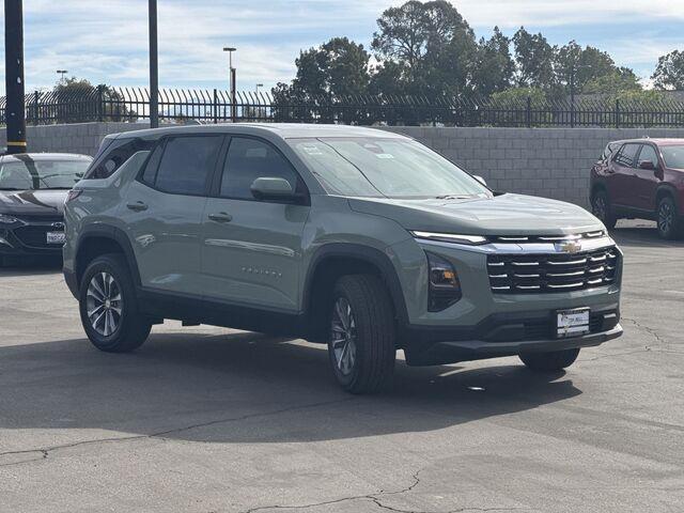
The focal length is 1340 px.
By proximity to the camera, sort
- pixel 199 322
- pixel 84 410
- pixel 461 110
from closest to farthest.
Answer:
pixel 84 410, pixel 199 322, pixel 461 110

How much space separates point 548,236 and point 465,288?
27.4 inches

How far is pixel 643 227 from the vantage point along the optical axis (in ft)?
87.1

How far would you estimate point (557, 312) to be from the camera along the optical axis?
8477 mm

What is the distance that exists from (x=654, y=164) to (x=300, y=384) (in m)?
15.5

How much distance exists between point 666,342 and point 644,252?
9.60m

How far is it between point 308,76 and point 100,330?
2663 inches

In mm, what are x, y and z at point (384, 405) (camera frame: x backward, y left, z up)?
(-8500, -267, -944)

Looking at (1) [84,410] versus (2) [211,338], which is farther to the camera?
(2) [211,338]

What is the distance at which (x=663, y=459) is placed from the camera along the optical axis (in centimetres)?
704

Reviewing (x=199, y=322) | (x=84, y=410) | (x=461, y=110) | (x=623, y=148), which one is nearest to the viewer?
(x=84, y=410)

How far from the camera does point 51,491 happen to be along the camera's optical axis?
640 cm

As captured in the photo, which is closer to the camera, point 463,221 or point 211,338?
point 463,221

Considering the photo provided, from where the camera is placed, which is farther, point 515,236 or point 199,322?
point 199,322

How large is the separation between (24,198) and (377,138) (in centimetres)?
920

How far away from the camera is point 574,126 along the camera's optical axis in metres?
31.9

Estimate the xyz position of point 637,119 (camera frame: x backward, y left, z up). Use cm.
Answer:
(-3284, -723, 336)

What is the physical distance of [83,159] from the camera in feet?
65.3

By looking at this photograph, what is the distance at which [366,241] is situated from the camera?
8.58 m

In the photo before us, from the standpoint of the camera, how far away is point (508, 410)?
27.5ft

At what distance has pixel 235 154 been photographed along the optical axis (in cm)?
994

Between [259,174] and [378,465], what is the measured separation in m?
3.32

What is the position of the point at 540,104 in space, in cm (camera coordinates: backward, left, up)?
(-3159, -467, 358)
